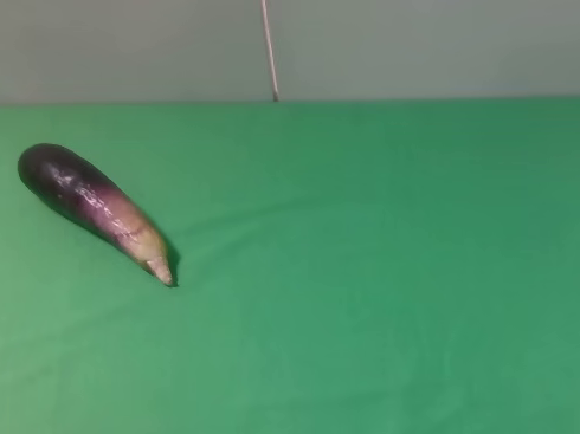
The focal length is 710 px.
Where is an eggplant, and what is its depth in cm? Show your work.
Pixel: (96, 220)
Endpoints: (89, 231), (119, 188)
Apparent size = √((119 − 89)² + (231 − 188)²) = 52 px
Physical size ≈ 3.8 cm
Depth = focal length × physical size ÷ apparent size = 710 × 3.8 ÷ 52 = 51.9 cm
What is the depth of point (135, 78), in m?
0.672
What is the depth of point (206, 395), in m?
0.442
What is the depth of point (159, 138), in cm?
64.5
